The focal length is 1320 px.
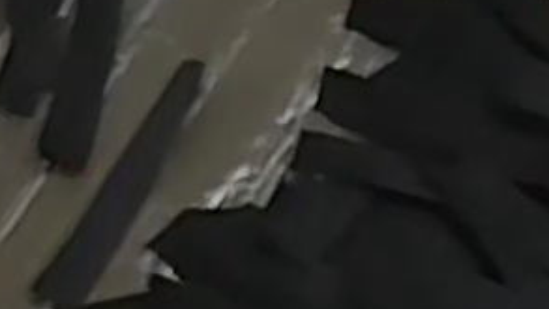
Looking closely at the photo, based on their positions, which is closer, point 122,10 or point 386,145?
point 386,145

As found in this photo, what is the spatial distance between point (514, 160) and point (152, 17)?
0.449 ft

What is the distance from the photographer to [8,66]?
0.449 metres

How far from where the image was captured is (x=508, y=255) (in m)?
0.383

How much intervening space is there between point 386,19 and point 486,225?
0.087 m

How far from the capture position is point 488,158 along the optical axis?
397 mm

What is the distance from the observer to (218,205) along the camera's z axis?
0.416 meters

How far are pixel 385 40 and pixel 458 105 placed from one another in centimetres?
3.9

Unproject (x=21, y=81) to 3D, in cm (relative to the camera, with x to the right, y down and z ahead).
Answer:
(-8.4, -2.4, 44.6)

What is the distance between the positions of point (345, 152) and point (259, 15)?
2.46 inches

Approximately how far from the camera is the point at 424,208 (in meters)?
0.397

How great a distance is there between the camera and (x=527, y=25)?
42.0 cm

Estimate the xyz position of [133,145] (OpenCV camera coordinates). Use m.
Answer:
(-0.045, -0.003, 0.433)

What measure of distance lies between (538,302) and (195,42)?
0.482ft

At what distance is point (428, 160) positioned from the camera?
40.3 centimetres

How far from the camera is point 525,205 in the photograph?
388 mm

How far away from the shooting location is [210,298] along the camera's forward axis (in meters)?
0.403

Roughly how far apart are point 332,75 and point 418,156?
0.151ft

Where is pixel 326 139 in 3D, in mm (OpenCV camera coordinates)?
(17, -5, 423)
